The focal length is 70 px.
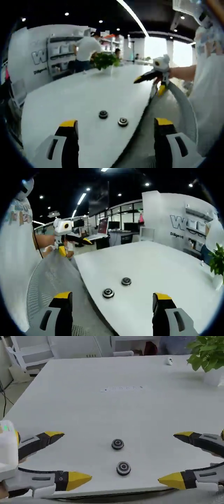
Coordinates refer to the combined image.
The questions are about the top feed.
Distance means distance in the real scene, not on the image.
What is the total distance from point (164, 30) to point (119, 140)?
5.321m

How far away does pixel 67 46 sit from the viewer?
148.1 cm

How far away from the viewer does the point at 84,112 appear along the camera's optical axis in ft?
1.014

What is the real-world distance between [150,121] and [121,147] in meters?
0.161

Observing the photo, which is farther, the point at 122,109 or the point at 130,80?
the point at 130,80

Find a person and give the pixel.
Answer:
[85,49]

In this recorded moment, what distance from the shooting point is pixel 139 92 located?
0.459 metres

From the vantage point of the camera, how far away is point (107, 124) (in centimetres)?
26.2

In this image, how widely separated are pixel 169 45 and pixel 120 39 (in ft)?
10.360

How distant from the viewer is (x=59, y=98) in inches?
15.21

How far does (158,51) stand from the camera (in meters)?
3.808

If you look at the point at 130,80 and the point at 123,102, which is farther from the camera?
the point at 130,80

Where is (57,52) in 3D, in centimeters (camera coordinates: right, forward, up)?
(-144.5, 131.5, 86.1)

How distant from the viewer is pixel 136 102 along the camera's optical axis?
37.3 cm

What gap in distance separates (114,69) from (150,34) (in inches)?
194.52

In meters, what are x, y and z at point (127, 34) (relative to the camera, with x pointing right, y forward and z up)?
(0.773, 3.595, 3.055)

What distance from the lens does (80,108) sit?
1.100ft

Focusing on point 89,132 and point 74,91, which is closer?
point 89,132
